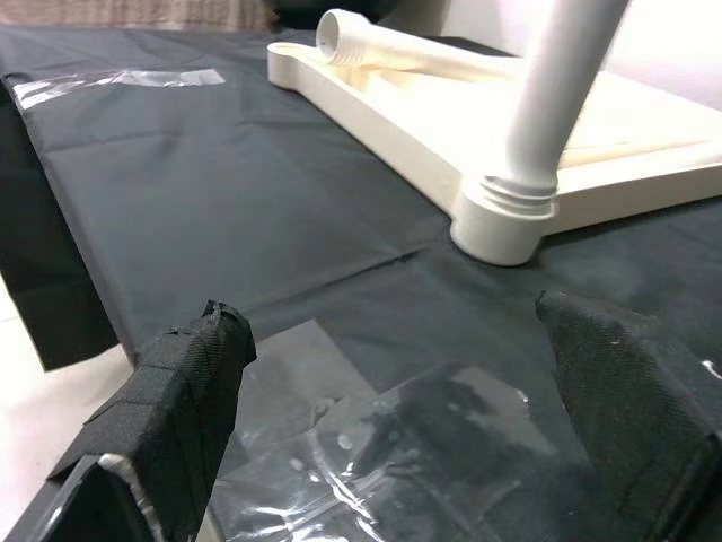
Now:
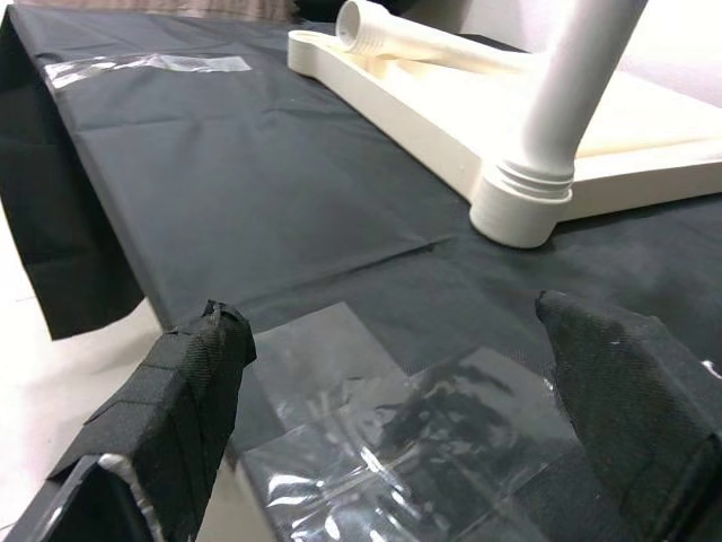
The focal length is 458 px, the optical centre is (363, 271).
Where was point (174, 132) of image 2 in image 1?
[145, 150]
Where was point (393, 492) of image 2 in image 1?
[359, 519]
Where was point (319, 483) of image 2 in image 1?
[283, 513]
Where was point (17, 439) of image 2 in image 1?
[6, 462]
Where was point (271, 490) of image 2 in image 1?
[233, 523]
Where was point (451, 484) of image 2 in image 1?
[421, 508]
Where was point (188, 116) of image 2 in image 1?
[160, 133]
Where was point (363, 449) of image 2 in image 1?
[329, 475]
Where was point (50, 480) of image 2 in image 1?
on the gripper
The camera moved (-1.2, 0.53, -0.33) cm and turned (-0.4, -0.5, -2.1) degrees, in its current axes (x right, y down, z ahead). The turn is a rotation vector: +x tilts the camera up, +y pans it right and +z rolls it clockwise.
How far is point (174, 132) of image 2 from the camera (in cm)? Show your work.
Match in image 1: (145, 150)
Lens distortion: small
With the camera's turn undone = (145, 150) rotated by (0.4, 0.5, 2.1) degrees = (154, 139)
Parallax in x = 154 - 174 = -20 px
Pixels from centre = 154 - 363 = -209 px
Depth = (focal length * move right - pixels from centre * move ahead) / parallax = (458 * (-1.2) - (-209) * (-0.33)) / (-20) = (-549.6 - 68.97) / (-20) = -618.57 / (-20) = 30.9 cm
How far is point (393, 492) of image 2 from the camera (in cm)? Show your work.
Match in image 1: (359, 519)
Lens distortion: small
With the camera's turn undone = (359, 519) rotated by (0.4, 0.5, 2.1) degrees = (354, 515)
Parallax in x = 354 - 393 = -39 px
Pixels from centre = 354 - 363 = -9 px
Depth = (focal length * move right - pixels from centre * move ahead) / parallax = (458 * (-1.2) - (-9) * (-0.33)) / (-39) = (-549.6 - 2.97) / (-39) = -552.57 / (-39) = 14.2 cm
